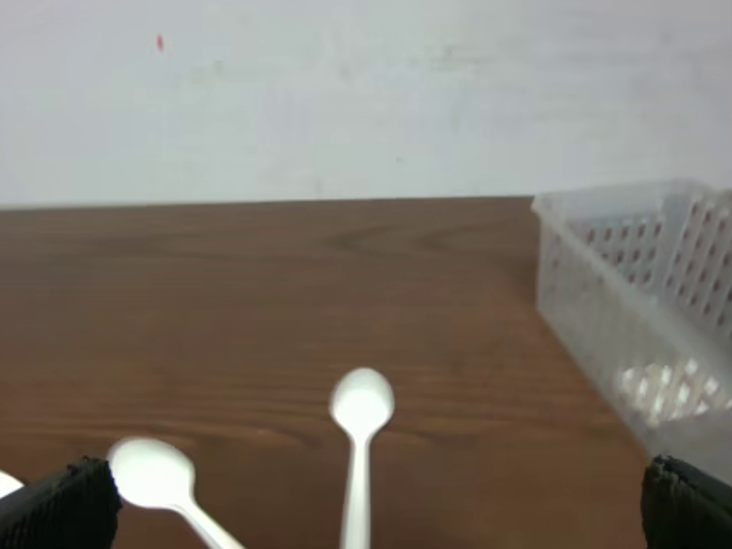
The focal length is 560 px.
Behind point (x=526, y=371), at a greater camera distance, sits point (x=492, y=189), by 0.25 meters.
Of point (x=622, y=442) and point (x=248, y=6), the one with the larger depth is point (x=248, y=6).
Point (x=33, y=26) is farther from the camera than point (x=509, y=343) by 0.15 meters.
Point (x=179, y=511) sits 0.28 meters from the camera.
